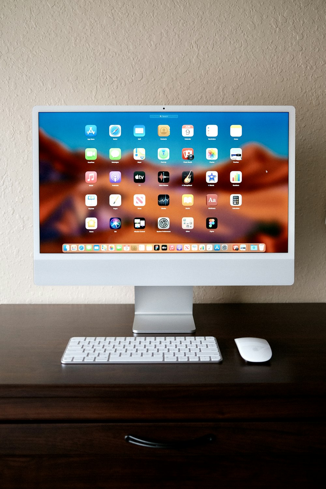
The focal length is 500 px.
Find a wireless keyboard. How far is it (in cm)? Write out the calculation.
Location: (141, 349)
Edge pixels: (65, 351), (218, 349)
Apparent size = √((218 − 65)² + (351 − 349)²) = 153 px
Actual size ≈ 27.4 cm
Depth = focal length × actual size / apparent size = 500 × 27.4 / 153 = 89.5 cm
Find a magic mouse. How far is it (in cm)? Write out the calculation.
Location: (253, 349)
Edge pixels: (235, 343), (271, 355)
Apparent size = √((271 − 235)² + (355 − 343)²) = 38 px
Actual size ≈ 6.7 cm
Depth = focal length × actual size / apparent size = 500 × 6.7 / 38 = 88.2 cm
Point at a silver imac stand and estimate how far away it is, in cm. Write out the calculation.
Location: (163, 310)
Edge pixels: (135, 309), (192, 310)
Apparent size = √((192 − 135)² + (310 − 309)²) = 57 px
Actual size ≈ 12.3 cm
Depth = focal length × actual size / apparent size = 500 × 12.3 / 57 = 107.9 cm
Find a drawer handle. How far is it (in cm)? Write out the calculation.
Location: (170, 444)
Edge pixels: (127, 442), (213, 439)
Apparent size = √((213 − 127)² + (442 − 439)²) = 86 px
Actual size ≈ 14.0 cm
Depth = focal length × actual size / apparent size = 500 × 14.0 / 86 = 81.4 cm
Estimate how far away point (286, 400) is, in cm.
80.3
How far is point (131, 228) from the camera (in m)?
1.017
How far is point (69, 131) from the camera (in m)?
1.000
